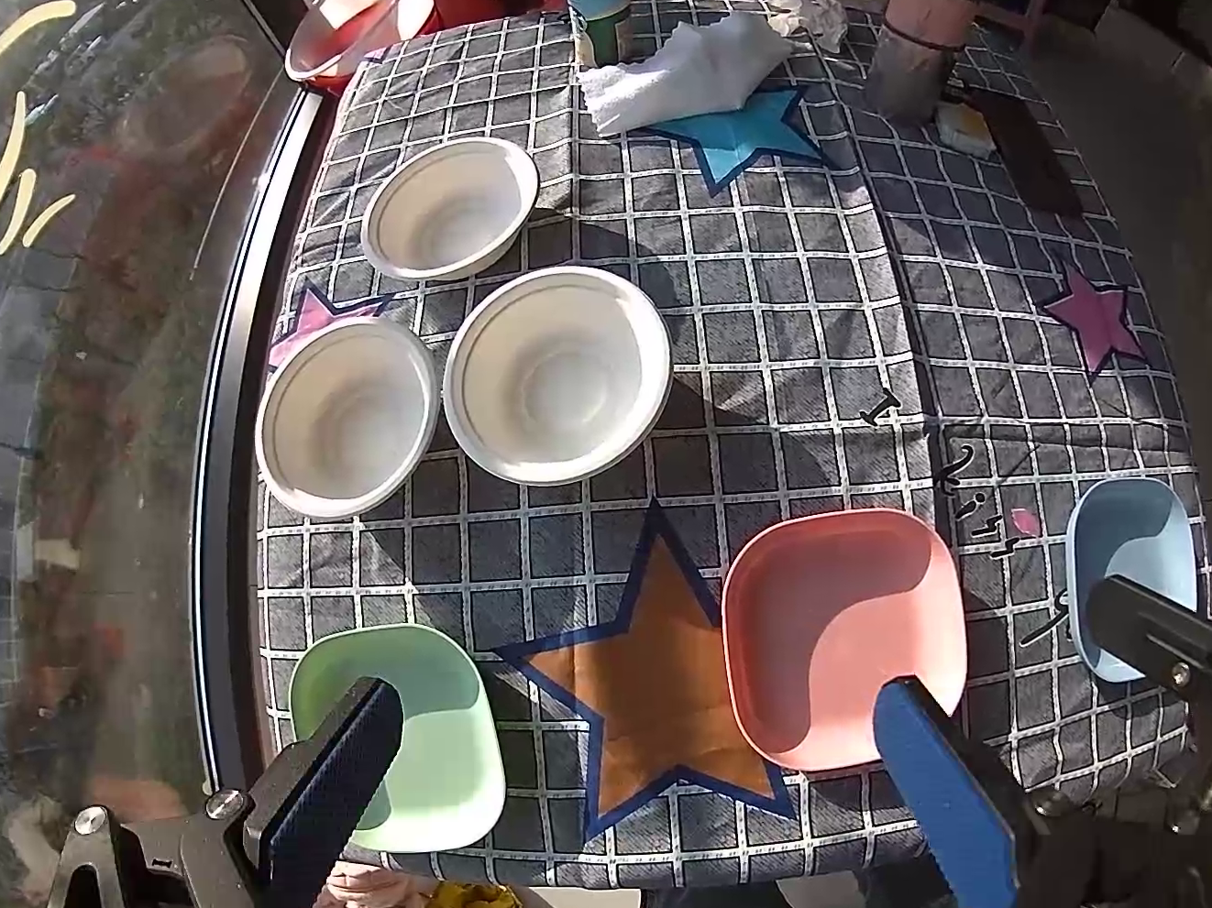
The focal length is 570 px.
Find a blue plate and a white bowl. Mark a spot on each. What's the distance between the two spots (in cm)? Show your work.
Blue plate: at (1126, 527), depth ≈ 32.3 cm
White bowl: at (556, 386), depth ≈ 35.3 cm
Offset across the image ≈ 44.5 cm
Depth offset = 35.3 - 32.3 = 3.0 cm
Distance = sqrt(offset across the image^2 + depth offset^2) = sqrt(44.5^2 + 3.0^2) = 44.6 cm
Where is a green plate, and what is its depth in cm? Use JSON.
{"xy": [444, 787], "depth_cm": 35.1}
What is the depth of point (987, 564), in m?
0.337
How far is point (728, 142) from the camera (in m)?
0.403
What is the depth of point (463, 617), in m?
0.368
